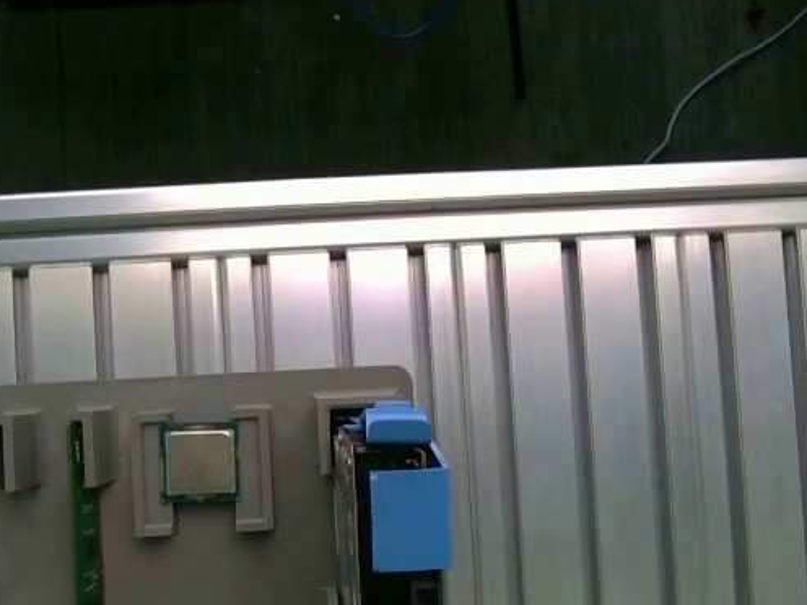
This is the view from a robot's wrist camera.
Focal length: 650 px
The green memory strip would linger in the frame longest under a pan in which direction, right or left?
left

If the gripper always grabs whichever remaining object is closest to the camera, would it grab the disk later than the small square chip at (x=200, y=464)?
no

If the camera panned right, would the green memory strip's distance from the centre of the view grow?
yes

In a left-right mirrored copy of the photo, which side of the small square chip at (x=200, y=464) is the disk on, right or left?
left

